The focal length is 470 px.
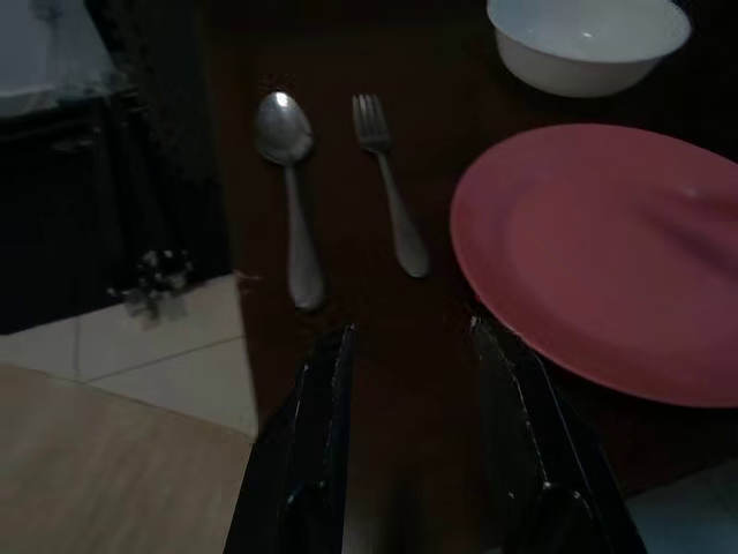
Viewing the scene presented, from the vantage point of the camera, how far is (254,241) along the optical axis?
0.29 m

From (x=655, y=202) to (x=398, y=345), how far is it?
19.2 cm

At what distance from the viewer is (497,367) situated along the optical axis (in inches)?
3.53

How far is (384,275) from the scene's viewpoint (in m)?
0.27

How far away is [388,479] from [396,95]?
0.30 metres

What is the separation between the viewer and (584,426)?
0.247ft

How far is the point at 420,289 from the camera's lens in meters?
0.26

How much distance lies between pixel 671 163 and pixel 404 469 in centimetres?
25.7

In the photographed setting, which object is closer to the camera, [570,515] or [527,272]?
[570,515]

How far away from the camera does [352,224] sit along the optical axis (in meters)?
0.29

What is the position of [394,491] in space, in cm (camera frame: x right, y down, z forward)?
(0.9, 8.7, 19.1)

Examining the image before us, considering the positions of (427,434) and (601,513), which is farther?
(427,434)

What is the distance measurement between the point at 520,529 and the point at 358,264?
207 millimetres

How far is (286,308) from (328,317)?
0.02 m

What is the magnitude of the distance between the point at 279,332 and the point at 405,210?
11.0cm

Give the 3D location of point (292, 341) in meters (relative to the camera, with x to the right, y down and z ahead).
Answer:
(-0.042, 0.033, 0.240)

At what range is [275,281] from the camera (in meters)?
0.27

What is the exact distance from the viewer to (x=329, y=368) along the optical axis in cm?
8.6

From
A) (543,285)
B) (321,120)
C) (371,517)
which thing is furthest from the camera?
(321,120)

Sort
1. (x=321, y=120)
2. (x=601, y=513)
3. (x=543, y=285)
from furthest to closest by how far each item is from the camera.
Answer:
(x=321, y=120)
(x=543, y=285)
(x=601, y=513)

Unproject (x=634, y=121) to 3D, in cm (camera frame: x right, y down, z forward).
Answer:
(20.2, -12.0, 36.1)

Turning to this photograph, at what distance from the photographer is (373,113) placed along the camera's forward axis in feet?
1.19

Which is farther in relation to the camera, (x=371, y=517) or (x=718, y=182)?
(x=718, y=182)
